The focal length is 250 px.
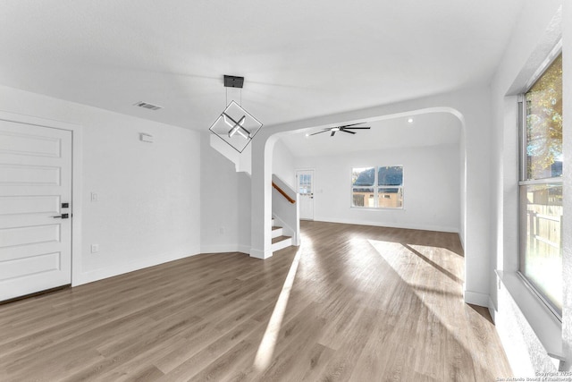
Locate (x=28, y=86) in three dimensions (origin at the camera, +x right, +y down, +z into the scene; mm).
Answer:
(-2907, -1179, 2807)

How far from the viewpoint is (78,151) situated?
3389 millimetres

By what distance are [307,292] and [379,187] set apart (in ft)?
20.4

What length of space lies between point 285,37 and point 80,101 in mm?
3034

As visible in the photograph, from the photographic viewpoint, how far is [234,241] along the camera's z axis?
509cm

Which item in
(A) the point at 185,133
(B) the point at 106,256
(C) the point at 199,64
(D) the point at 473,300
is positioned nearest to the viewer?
(C) the point at 199,64

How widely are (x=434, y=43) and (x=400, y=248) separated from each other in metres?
4.22

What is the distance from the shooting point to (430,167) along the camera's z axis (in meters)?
7.43

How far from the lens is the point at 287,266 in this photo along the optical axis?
4105 mm

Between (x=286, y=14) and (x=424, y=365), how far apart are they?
2616 mm

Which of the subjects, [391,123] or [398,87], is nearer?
[398,87]

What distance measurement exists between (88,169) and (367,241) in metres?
5.53

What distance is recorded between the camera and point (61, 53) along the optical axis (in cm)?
210

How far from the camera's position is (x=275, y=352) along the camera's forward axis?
1.93 metres

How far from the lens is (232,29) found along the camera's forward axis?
5.90 ft

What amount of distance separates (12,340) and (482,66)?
4839 mm

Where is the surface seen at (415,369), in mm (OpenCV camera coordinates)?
(907, 1250, 1749)

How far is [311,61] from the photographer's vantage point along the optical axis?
2.25 metres

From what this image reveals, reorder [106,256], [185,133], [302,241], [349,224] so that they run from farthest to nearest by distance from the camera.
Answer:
[349,224]
[302,241]
[185,133]
[106,256]

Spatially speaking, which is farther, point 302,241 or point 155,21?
point 302,241

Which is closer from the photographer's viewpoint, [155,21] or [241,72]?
[155,21]

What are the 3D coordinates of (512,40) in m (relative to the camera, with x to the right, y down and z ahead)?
(1.70, -1.13, 1.87)

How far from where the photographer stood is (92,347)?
2.02 metres
